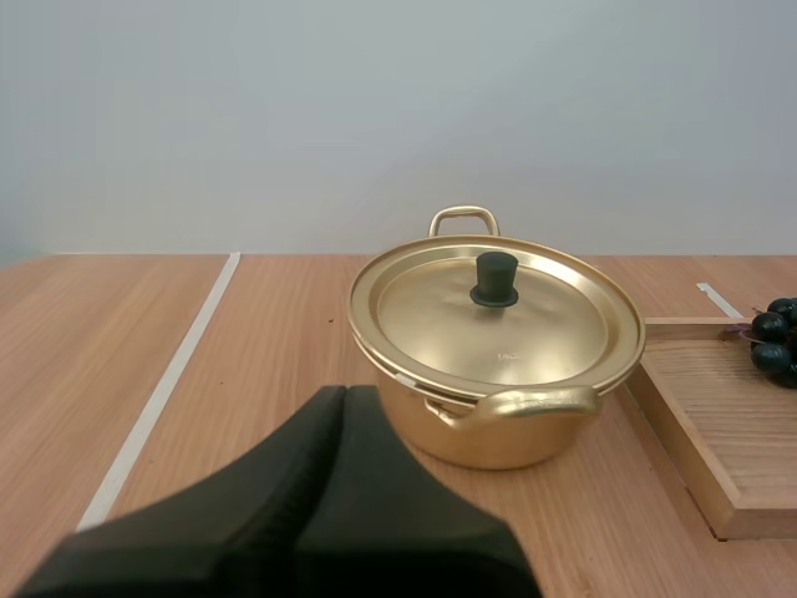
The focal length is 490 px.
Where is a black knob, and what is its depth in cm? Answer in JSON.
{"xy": [496, 278], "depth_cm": 27.0}
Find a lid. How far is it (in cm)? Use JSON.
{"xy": [422, 312], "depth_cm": 28.0}
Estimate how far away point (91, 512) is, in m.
0.243
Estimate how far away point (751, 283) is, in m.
0.457
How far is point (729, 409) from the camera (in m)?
0.305
